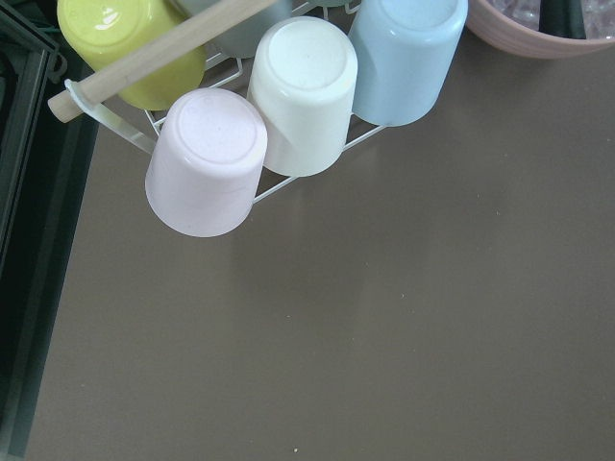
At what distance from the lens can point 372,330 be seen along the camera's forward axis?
39.7cm

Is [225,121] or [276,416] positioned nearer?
[225,121]

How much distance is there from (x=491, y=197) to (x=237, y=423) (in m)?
0.302

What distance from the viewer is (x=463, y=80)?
402 mm

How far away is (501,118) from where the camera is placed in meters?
0.400

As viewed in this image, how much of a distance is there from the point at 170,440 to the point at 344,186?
27.6cm

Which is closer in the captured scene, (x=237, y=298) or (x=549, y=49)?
(x=549, y=49)

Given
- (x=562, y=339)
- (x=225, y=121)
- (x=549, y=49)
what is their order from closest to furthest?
(x=225, y=121) < (x=549, y=49) < (x=562, y=339)

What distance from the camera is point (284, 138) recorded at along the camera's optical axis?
0.281m

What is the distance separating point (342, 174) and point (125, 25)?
0.694ft

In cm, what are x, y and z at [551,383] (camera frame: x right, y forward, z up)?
(21.2, 38.9, -13.2)

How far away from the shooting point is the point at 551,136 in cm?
39.7

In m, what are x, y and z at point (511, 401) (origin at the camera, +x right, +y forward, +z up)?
(0.178, 0.390, -0.148)

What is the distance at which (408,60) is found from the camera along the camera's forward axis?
257mm

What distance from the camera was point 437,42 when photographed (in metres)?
0.247

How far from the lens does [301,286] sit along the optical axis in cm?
40.1

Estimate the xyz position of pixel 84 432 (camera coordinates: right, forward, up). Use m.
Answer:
(-0.202, 0.403, -0.181)

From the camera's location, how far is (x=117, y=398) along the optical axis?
0.403 metres

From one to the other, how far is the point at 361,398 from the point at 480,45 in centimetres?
33.3

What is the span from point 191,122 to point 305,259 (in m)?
0.186

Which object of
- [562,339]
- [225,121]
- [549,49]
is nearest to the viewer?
[225,121]

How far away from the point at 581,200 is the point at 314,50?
0.288m
